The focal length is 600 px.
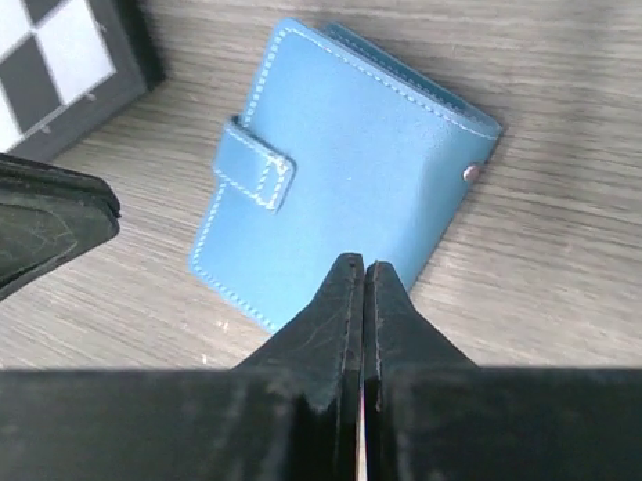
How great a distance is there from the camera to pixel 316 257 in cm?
20.5

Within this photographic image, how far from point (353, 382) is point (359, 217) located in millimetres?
120

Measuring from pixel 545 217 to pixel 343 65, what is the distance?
0.079 m

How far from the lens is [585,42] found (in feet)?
0.536

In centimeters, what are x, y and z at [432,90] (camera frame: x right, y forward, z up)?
(3.4, 17.8, 4.6)

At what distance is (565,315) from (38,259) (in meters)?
0.162

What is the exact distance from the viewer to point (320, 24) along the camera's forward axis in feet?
0.686

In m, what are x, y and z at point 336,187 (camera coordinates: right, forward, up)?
(0.005, 0.193, 0.017)

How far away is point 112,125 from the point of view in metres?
0.278

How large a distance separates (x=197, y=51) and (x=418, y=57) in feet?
0.318

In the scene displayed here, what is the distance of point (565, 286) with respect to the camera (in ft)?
0.604

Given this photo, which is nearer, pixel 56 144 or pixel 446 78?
pixel 446 78

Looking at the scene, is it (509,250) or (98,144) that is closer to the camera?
(509,250)

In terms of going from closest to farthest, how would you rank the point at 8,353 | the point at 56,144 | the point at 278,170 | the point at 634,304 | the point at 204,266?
the point at 634,304
the point at 278,170
the point at 204,266
the point at 56,144
the point at 8,353

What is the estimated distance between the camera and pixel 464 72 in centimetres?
18.5

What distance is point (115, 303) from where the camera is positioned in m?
0.307

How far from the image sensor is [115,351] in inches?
12.45

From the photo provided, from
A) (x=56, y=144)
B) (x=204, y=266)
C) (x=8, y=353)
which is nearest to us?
(x=204, y=266)

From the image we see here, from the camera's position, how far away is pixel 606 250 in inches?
6.86

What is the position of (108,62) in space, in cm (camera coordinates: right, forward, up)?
(-8.4, 24.1, 7.1)

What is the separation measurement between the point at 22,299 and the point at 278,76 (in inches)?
9.35

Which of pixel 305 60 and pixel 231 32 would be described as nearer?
pixel 305 60

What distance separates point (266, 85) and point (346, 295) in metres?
0.103
